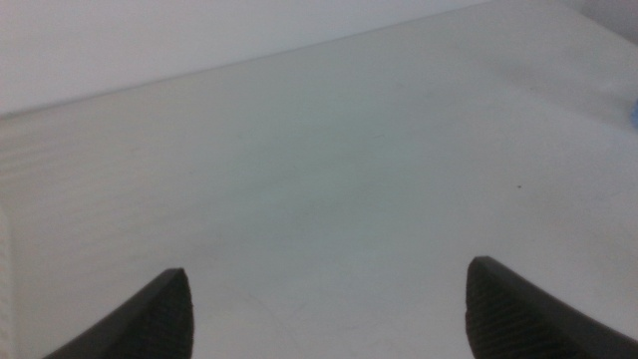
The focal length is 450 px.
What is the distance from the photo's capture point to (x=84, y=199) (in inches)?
17.68

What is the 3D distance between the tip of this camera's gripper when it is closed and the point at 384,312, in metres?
0.265

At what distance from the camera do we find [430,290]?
0.383 meters

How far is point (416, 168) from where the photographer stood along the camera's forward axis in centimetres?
48.8

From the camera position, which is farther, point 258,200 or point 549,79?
point 549,79

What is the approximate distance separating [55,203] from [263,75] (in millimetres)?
294

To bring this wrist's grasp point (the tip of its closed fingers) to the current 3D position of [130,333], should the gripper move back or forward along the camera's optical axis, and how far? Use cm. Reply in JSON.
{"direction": "back", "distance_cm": 3.5}

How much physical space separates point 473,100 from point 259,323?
38.8 cm

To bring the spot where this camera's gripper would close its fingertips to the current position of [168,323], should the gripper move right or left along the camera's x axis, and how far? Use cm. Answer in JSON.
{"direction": "left", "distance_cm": 3.7}

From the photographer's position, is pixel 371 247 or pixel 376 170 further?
pixel 376 170

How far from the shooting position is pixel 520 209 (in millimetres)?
447

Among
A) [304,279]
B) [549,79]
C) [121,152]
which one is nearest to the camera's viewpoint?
[304,279]

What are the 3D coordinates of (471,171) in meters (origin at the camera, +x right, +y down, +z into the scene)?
(0.163, -0.009, 0.485)

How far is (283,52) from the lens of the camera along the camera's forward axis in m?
0.647

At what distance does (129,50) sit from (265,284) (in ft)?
1.147

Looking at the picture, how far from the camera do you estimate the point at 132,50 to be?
1.811 feet

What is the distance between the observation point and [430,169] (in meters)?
0.487

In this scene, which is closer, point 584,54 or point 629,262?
point 629,262

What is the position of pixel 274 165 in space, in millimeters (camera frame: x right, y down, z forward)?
(-48, -16, 487)

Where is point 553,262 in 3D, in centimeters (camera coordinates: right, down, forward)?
(20.9, 7.4, 40.4)

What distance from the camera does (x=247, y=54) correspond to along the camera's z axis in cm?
62.2

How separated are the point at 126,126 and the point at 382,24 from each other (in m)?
0.398

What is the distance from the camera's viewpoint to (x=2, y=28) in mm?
474

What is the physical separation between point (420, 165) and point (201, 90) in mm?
291

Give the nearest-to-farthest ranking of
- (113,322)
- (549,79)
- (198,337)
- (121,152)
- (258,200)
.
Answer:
(113,322) < (198,337) < (258,200) < (121,152) < (549,79)

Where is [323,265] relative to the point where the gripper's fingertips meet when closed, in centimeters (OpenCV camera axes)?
(0.0, 4.5, 28.0)

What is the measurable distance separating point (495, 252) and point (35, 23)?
0.525m
